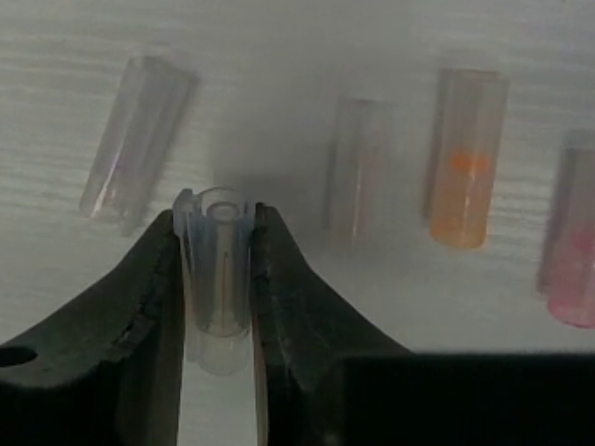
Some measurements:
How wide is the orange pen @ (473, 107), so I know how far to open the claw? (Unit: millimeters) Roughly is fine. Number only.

13

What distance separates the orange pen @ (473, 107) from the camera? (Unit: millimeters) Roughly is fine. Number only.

155

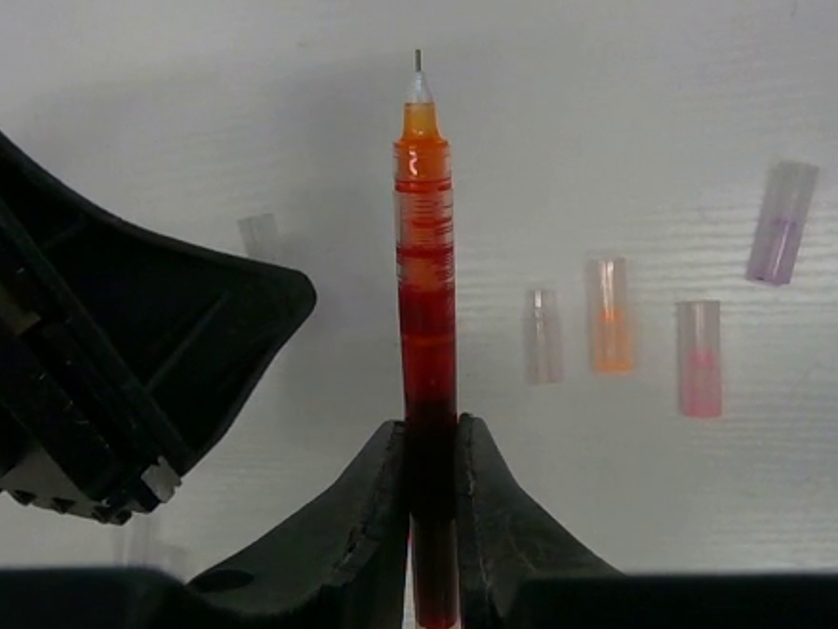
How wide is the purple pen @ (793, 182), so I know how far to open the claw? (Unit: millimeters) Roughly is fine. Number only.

15

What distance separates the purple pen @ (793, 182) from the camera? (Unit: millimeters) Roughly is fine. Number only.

247

